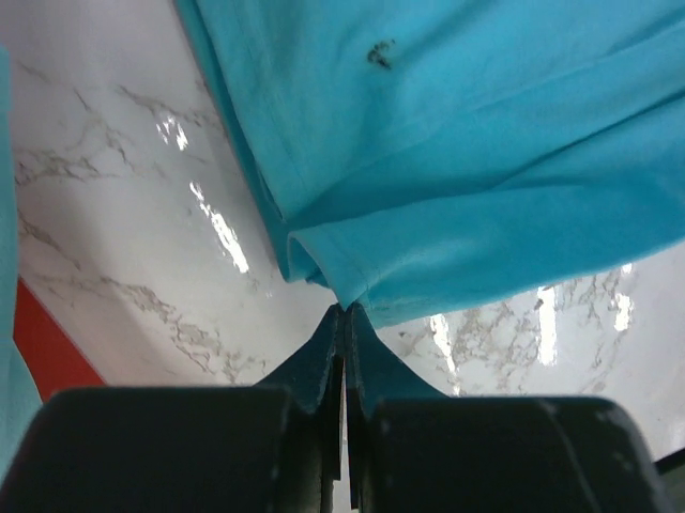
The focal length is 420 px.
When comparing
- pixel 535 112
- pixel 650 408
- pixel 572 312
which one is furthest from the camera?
pixel 650 408

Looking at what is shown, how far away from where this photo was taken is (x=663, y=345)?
33.0 cm

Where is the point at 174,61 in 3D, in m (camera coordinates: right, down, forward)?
(-0.064, -0.072, 0.153)

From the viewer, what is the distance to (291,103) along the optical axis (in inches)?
6.46

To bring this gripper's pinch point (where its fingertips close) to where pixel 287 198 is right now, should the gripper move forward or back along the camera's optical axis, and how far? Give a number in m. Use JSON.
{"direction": "forward", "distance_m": 0.032}

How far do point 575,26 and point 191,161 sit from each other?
17.8 cm

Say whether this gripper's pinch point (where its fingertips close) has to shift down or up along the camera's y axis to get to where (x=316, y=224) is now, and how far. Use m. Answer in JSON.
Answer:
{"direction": "up", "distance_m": 0.034}

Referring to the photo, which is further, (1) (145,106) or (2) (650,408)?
(2) (650,408)

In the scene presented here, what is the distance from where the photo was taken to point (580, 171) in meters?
0.214

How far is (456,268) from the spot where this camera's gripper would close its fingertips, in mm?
71

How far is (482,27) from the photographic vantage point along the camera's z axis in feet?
0.564

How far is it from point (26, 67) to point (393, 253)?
147 mm

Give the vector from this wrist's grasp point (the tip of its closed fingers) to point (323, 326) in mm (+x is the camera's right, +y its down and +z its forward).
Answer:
(-5, 0, -32)

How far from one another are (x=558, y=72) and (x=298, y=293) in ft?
0.536

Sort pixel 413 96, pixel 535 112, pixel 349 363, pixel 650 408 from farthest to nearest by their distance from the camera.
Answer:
1. pixel 650 408
2. pixel 535 112
3. pixel 413 96
4. pixel 349 363

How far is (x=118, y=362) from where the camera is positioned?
0.207 meters

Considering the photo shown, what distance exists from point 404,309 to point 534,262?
69 millimetres

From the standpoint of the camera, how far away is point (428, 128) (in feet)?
0.616

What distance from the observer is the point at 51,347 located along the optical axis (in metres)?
0.179

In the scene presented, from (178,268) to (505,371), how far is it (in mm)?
225

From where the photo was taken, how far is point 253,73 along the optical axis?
0.156 m

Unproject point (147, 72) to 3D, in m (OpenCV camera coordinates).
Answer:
(-0.074, -0.068, 0.152)

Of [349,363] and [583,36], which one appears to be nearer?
[349,363]

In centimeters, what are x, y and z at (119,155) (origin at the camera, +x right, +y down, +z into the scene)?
(-9.0, -4.0, 16.3)

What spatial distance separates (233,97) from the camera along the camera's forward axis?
15.9 cm

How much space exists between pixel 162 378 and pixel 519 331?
218mm
